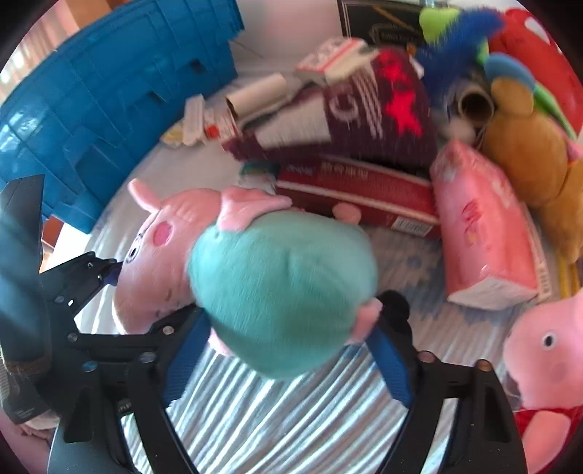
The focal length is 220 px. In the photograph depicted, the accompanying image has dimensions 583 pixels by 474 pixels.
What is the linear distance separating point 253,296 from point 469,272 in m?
0.12

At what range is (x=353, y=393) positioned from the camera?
0.428 feet

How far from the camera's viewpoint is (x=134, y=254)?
0.410 feet

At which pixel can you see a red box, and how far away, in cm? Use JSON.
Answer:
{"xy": [357, 197], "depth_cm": 15.3}

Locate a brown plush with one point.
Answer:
(528,157)

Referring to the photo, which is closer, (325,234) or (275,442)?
(325,234)

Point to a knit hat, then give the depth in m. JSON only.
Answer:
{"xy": [364, 109], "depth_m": 0.099}

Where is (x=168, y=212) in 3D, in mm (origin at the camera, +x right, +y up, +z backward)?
(-76, 24, -129)

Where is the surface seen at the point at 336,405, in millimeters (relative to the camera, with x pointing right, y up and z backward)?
(35, -110, -129)

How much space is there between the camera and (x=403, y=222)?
0.16 m

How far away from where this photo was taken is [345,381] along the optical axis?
136 mm

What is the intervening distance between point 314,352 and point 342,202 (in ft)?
0.35

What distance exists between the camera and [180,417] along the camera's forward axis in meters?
0.14

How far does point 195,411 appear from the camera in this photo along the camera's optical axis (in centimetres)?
14.2

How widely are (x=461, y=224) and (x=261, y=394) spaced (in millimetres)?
182

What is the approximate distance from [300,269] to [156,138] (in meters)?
0.42

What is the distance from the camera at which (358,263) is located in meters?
0.10

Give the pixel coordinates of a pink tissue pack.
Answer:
[484,226]

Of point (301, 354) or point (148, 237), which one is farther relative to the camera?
point (148, 237)

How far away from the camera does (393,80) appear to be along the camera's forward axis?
95mm

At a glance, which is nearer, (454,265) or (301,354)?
(301,354)
